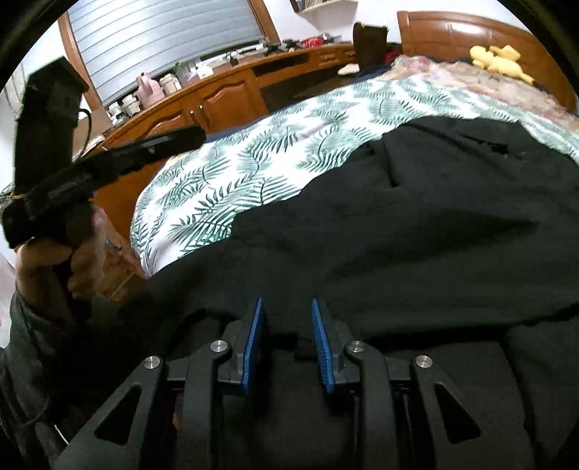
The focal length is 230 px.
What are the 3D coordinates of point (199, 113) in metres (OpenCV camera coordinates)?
(-0.438, -0.604, 0.941)

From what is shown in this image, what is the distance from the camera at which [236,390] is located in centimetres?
6.4

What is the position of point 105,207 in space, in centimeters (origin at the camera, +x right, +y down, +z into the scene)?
(-85.7, -13.3, 79.7)

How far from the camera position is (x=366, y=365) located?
6.3 cm

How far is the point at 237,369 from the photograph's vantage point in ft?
0.22

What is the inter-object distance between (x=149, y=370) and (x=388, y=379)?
0.261ft

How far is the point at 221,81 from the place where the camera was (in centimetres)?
95.0

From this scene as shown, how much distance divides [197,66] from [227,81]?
0.45 m

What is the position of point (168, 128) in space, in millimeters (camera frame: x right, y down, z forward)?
(-565, -505, 874)

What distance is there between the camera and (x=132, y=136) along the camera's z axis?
0.78 metres

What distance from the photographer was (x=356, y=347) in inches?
2.86

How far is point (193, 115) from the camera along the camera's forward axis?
0.93m

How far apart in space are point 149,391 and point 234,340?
4.1 centimetres

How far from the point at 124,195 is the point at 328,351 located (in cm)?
112.1

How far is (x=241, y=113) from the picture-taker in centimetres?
108.0

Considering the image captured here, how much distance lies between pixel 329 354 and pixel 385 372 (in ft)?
0.07

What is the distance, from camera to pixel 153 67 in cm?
92.9

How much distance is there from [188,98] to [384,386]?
3.951ft
